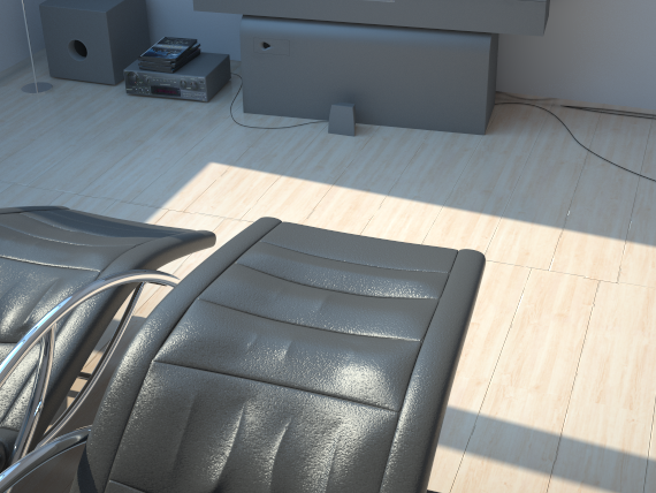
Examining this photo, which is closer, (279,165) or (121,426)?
(121,426)

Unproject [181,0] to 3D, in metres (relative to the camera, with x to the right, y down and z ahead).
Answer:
(-0.80, -1.35, 5.58)

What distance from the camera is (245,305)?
7.72ft

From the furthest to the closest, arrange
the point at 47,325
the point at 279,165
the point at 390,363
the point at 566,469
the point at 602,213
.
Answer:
the point at 279,165, the point at 602,213, the point at 566,469, the point at 47,325, the point at 390,363

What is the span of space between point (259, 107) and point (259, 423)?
10.3 feet

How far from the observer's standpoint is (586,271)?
12.3 ft

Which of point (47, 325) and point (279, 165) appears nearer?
point (47, 325)

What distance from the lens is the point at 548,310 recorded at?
3.53 m

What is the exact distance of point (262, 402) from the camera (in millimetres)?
2150

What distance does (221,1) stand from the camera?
192 inches

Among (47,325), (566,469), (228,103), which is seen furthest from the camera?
(228,103)

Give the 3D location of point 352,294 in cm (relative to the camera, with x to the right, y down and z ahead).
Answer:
(6, 11, 242)

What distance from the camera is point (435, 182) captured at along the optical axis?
14.4 ft

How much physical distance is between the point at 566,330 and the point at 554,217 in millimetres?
795

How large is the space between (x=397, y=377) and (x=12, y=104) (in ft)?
12.3

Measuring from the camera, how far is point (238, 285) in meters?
2.40

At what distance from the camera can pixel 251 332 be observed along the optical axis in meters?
2.27

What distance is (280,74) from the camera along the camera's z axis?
4.95m

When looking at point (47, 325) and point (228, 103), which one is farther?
point (228, 103)

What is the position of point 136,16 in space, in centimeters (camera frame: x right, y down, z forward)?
(-103, -124, 552)

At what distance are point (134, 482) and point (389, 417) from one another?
0.54 meters

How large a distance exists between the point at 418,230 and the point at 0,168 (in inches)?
75.6

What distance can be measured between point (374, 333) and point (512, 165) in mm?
2450
